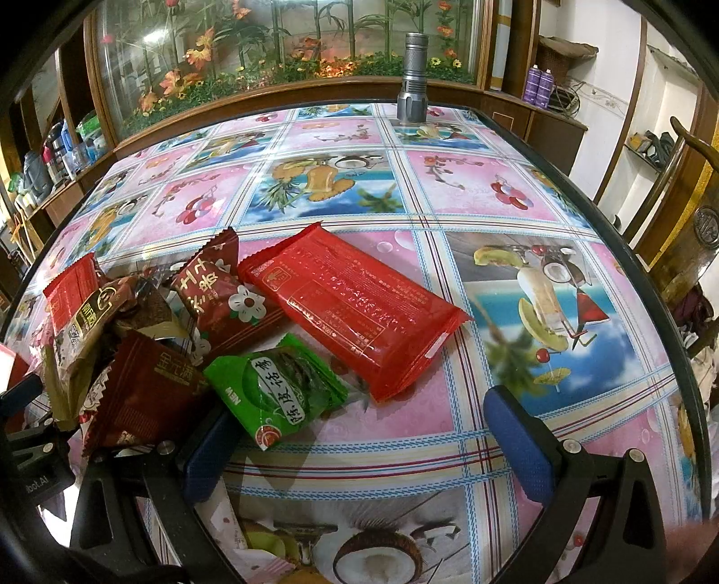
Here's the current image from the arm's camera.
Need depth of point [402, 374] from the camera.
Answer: In camera coordinates, point [402, 374] has a depth of 11.0 centimeters.
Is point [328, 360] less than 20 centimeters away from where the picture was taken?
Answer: Yes
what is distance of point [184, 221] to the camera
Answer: In camera coordinates, point [184, 221] has a depth of 19.6 centimeters.
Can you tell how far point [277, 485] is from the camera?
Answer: From the lens, point [277, 485] is about 9.0 centimeters away.
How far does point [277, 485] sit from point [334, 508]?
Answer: In the real scene, point [334, 508] and point [277, 485] are separated by 2.4 centimeters, point to point.
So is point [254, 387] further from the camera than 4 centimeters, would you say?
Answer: Yes
